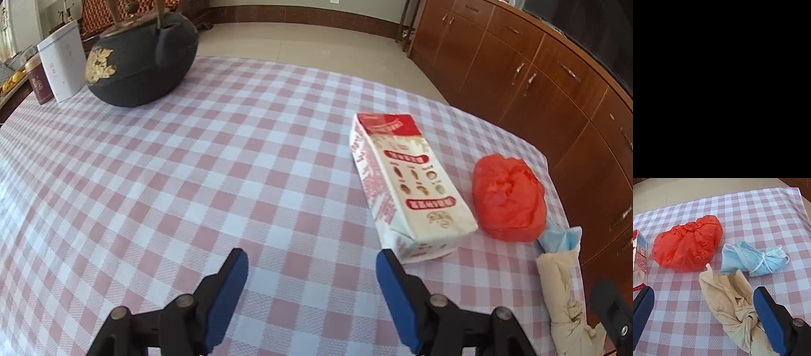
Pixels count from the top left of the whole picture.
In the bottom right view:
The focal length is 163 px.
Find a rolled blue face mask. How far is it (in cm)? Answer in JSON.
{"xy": [754, 258], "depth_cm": 16.7}
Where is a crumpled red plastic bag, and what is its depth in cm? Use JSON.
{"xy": [686, 242], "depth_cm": 19.0}
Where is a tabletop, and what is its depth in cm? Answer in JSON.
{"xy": [767, 211], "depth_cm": 26.9}
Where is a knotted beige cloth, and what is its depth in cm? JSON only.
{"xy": [735, 309], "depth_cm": 13.9}
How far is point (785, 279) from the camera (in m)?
0.171
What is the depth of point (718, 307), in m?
0.144
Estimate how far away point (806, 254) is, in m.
0.184
